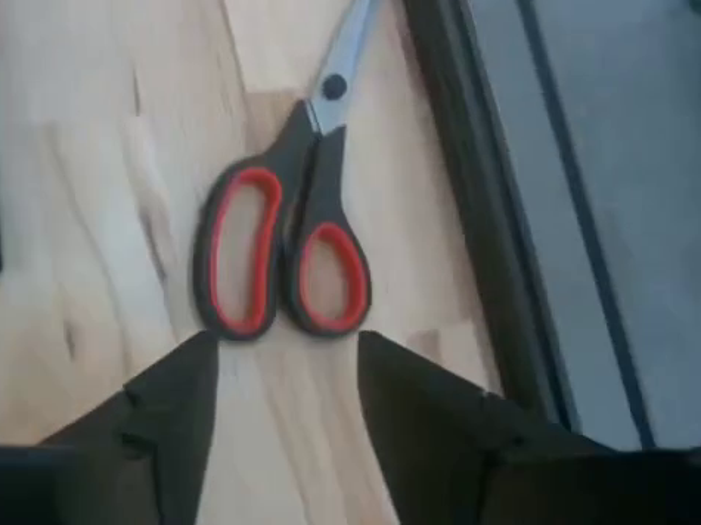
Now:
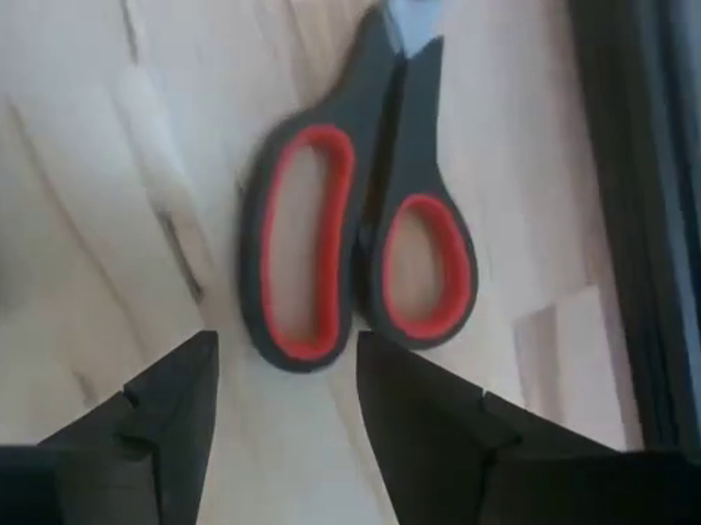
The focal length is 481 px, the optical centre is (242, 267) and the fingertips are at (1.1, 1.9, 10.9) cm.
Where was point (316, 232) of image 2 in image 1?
[252, 244]
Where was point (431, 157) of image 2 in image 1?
[338, 201]
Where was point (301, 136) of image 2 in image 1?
[245, 174]
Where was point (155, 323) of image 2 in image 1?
[129, 295]
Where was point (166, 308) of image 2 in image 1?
[139, 286]
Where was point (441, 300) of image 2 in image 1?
[345, 304]
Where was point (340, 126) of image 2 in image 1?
[272, 170]
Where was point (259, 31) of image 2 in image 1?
[222, 105]
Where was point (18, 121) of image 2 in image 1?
[52, 142]
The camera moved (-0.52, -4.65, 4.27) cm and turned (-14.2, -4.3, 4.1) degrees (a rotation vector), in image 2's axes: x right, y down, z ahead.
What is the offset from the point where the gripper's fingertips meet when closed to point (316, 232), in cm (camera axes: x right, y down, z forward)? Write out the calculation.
Match in image 1: (252, 244)
Lens distortion: small
With the camera's turn undone = (252, 244) rotated by (14.2, 4.3, -4.1) degrees = (283, 118)
Disparity in y = 118 - 232 = -114 px
Pixels from centre = 118 - 267 = -149 px
Depth = (focal length × move down - pixels from centre × move ahead) / disparity = (481 × (-4.65) - (-149) × 4.27) / (-114) = (-2236.65 - (-636.23)) / (-114) = -1600.42 / (-114) = 14.0 cm
Right of the camera = (x - centre x) × depth / focal length = (316 - 242) × 14.0 / 481 = 2.2 cm
Down from the camera = (y - centre y) × depth / focal length = (232 - 267) × 14.0 / 481 = -1.0 cm
From the fingertips = (right, down, depth) - fingertips = (2.2, -1.0, 14.0) - (1.1, 1.9, 10.9) = (1.1, -2.9, 3.1) cm
Is that point where the fingertips would close? no
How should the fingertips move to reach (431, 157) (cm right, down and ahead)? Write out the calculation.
Match in image 1: (338, 201)
Lens distortion: small
With the camera's turn undone = (338, 201) rotated by (14.2, 4.3, -4.1) degrees = (375, 61)
Disparity in y = 61 - 157 = -96 px
Pixels from centre = 61 - 267 = -206 px
Depth = (focal length × move down - pixels from centre × move ahead) / disparity = (481 × (-4.65) - (-206) × 4.27) / (-96) = (-2236.65 - (-879.62)) / (-96) = -1357.03 / (-96) = 14.1 cm
Right of the camera = (x - centre x) × depth / focal length = (431 - 242) × 14.1 / 481 = 5.5 cm
Down from the camera = (y - centre y) × depth / focal length = (157 - 267) × 14.1 / 481 = -3.2 cm
From the fingertips = (right, down, depth) - fingertips = (5.5, -3.2, 14.1) - (1.1, 1.9, 10.9) = (4.4, -5.1, 3.2) cm
Is that point where the fingertips would close? no
